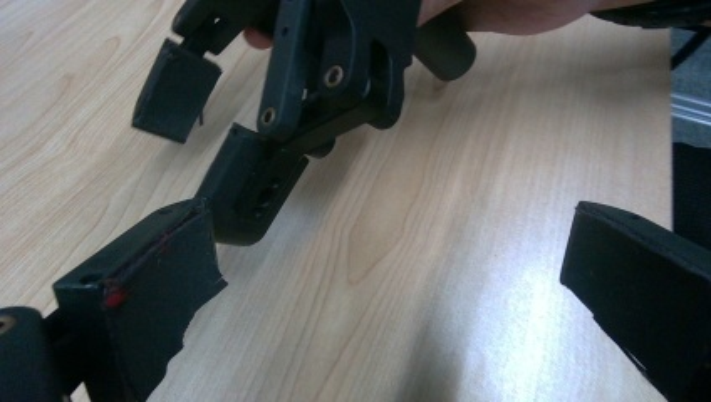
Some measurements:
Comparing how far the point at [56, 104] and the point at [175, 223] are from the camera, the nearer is the point at [175, 223].
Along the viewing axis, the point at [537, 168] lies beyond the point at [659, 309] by 12 centimeters.
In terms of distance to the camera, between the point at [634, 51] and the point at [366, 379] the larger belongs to the point at [634, 51].
